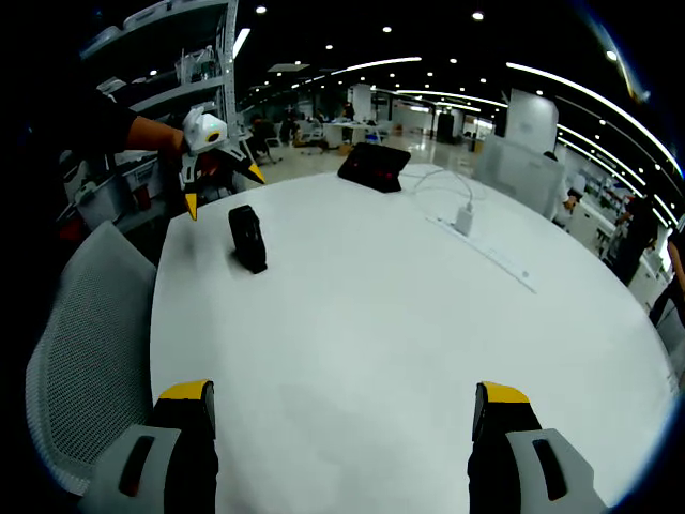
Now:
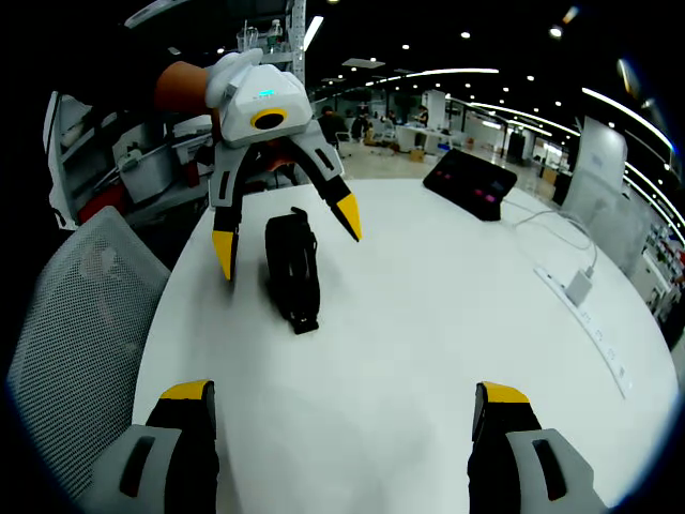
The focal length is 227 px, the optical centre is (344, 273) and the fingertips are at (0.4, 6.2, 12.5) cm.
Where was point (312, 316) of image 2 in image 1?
[262, 262]
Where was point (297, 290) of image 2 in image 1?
[250, 249]
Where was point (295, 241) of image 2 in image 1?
[246, 216]
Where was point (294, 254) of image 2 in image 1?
[247, 223]
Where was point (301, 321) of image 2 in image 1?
[255, 265]
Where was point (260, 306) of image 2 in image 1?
[230, 268]
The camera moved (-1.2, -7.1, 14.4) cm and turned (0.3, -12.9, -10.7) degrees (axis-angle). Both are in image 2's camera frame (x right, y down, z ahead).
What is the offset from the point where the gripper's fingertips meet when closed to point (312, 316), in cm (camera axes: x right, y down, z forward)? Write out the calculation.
Match in image 1: (262, 262)
Lens distortion: small
Corrected for the turn = (262, 262) rotated by (-0.3, 12.9, 10.7) degrees = (319, 254)
Parallax in y = 254 - 316 = -62 px
Pixels from centre = 254 - 273 = -19 px
Depth = (focal length * move down - pixels from centre * move ahead) / parallax = (227 * (-7.1) - (-19) * 14.4) / (-62) = (-1611.7 - (-273.6)) / (-62) = -1338.1 / (-62) = 21.6 cm
Right of the camera = (x - centre x) * depth / focal length = (312 - 344) * 21.6 / 227 = -3.0 cm
Down from the camera = (y - centre y) * depth / focal length = (316 - 273) * 21.6 / 227 = 4.1 cm
From the fingertips = (right, down, depth) - fingertips = (-3.0, 4.1, 21.6) - (0.4, 6.2, 12.5) = (-3.4, -2.1, 9.1) cm
Between the fingers? no
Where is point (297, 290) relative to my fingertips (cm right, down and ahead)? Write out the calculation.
Match in image 1: (250, 249)
Lens distortion: too large to triangulate
Depth ~ 20.5 cm
Right of the camera ~ -4.4 cm
Down from the camera ~ 1.6 cm
From the fingertips = (right, down, depth) - fingertips = (-4.4, 1.6, 20.5) - (0.4, 6.2, 12.5) = (-4.8, -4.6, 8.0) cm
Between the fingers? no
